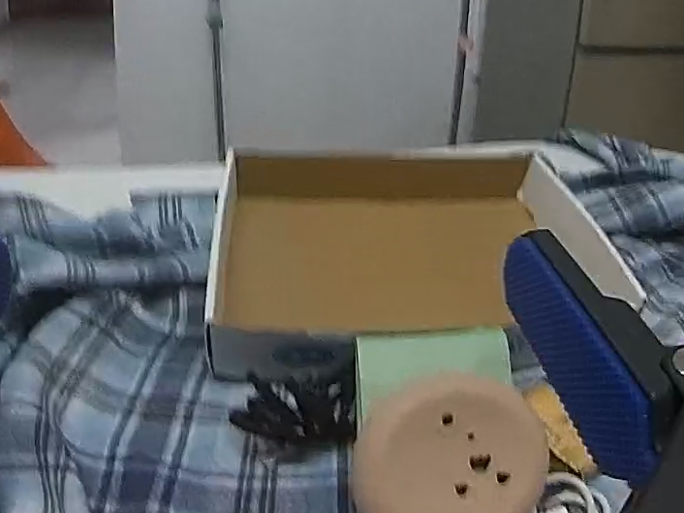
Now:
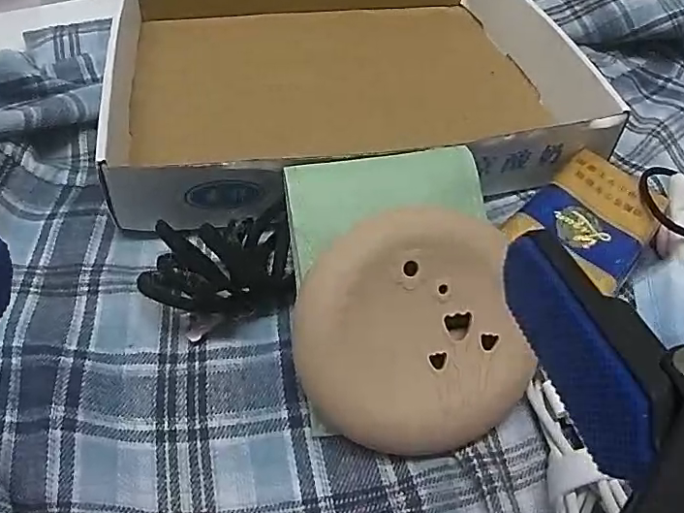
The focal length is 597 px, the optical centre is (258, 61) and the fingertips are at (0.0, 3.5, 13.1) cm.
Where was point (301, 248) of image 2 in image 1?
[363, 402]
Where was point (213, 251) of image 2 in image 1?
[292, 398]
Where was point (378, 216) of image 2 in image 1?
[426, 379]
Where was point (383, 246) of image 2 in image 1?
[428, 401]
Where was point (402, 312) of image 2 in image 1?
[437, 451]
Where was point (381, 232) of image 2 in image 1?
[428, 391]
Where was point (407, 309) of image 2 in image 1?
[442, 450]
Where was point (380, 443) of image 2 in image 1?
out of view
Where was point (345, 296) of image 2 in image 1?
[394, 437]
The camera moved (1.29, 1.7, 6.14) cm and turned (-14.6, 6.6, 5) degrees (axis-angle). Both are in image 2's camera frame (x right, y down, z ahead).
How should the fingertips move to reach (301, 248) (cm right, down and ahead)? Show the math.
Same point in image 1: (363, 402)
Lens distortion: too large to triangulate
Depth by eye: about 19.2 cm
Right of the camera: about 1.4 cm
Down from the camera: about 6.3 cm
From the fingertips = (right, down, depth) - fingertips = (1.4, 6.3, 19.2) - (0.0, 3.5, 13.1) = (1.4, 2.8, 6.1) cm
Between the fingers? no
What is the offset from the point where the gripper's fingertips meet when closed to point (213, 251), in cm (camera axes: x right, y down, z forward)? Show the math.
Same point in image 1: (292, 398)
Lens distortion: too large to triangulate
Depth by eye: about 20.9 cm
Right of the camera: about -1.6 cm
Down from the camera: about 6.9 cm
From the fingertips = (right, down, depth) - fingertips = (-1.6, 6.9, 20.9) - (0.0, 3.5, 13.1) = (-1.6, 3.4, 7.8) cm
Between the fingers? no
